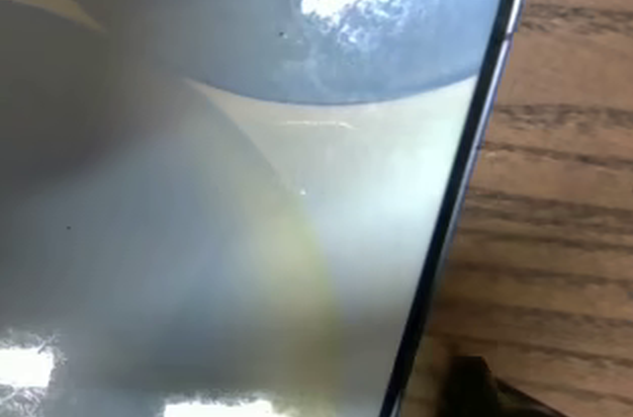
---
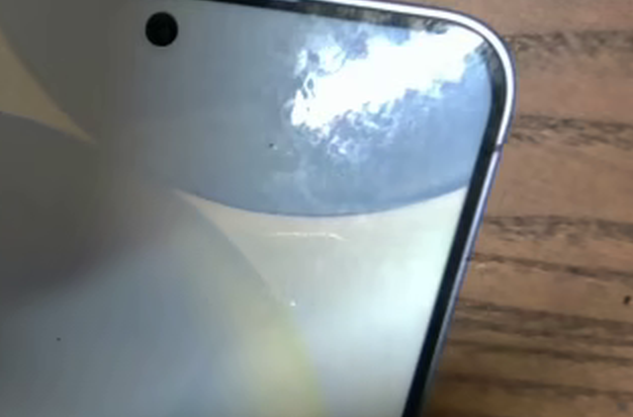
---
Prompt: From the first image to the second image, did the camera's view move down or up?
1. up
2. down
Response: 1.

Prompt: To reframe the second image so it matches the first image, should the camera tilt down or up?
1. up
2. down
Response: 2.

